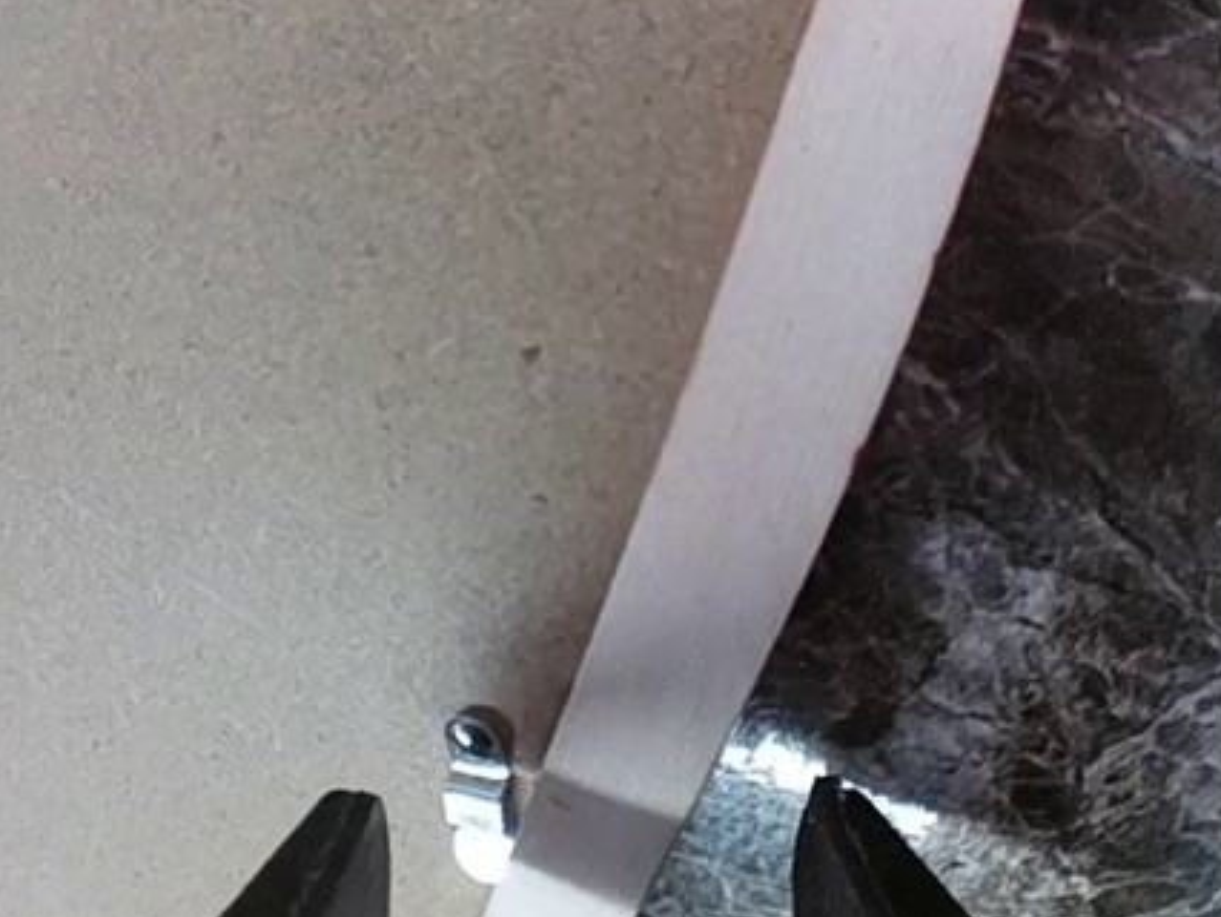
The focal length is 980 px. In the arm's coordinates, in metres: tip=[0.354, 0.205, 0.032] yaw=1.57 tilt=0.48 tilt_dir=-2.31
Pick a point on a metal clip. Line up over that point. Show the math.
Metal clip: at (480, 737)
Spot straight below the gripper: (645, 763)
Error right in the picture ~ -0.022 m
Error up in the picture ~ -0.001 m
Picture right, in the arm's axes = (cos(yaw), sin(yaw)) = (cos(1.57), sin(1.57)) = (0.001, 1.000)
Picture up, in the arm's axes = (-sin(yaw), cos(yaw)) = (-1.000, 0.001)
Move = error right * picture right + error up * picture up = -0.022 * (0.001, 1.000) + (-0.001) * (-1.000, 0.001) = (0.001, -0.022) m
Target = tip + move = (0.354, 0.205) + (0.001, -0.022) = (0.355, 0.183) m
Length of the move = sqrt(0.001**2 + (-0.022)**2) = 0.022 m
Already lined up (within 0.02 m)? 0.022 >= 0.02, so no
